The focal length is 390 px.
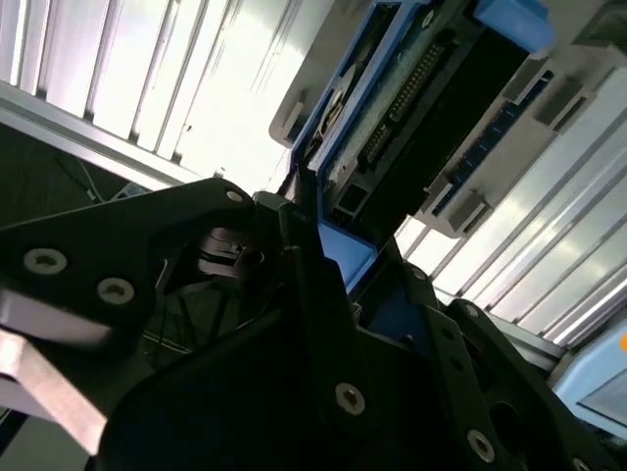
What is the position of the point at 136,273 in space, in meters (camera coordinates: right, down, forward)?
(-0.032, 0.007, 0.070)

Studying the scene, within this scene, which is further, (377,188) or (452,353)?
(377,188)

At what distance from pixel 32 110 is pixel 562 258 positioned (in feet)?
1.690

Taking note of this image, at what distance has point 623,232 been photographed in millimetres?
374

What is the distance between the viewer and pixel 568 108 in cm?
28.9

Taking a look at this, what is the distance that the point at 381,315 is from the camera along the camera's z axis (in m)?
0.121

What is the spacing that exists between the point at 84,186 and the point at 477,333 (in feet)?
4.644

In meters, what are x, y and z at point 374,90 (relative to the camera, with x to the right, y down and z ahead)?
(0.021, -0.046, 0.126)

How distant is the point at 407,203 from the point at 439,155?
1.6 cm

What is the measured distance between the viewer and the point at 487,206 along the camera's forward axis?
0.336m

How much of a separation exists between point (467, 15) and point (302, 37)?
23.5 cm

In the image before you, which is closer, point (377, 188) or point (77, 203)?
point (377, 188)

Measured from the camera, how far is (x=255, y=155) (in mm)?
348

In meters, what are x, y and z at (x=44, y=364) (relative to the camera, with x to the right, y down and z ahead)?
(-0.041, 0.020, 0.059)

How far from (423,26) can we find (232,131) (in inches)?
10.03

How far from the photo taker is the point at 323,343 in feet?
0.234

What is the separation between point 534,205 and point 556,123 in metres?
0.093

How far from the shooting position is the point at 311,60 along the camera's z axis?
30.2cm

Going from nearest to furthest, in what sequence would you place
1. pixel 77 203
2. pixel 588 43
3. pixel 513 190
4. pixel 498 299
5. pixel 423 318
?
pixel 423 318 < pixel 588 43 < pixel 513 190 < pixel 498 299 < pixel 77 203

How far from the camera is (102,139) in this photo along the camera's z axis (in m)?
0.342

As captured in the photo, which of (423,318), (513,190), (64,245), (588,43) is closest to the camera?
(64,245)

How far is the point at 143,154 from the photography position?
1.142ft

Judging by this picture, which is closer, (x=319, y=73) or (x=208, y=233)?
(x=208, y=233)
